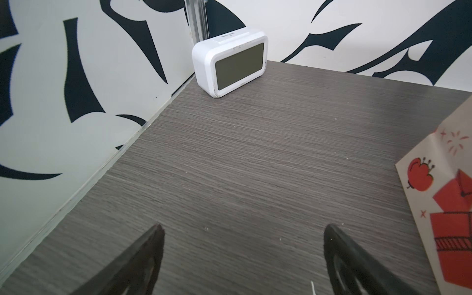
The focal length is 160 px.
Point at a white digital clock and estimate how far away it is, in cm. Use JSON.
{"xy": [230, 56], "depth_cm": 25.8}
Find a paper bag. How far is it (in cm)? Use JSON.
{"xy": [435, 169], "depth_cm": 15.3}
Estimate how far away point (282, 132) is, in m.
0.24
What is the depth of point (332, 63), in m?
0.38
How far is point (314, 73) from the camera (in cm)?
35.0
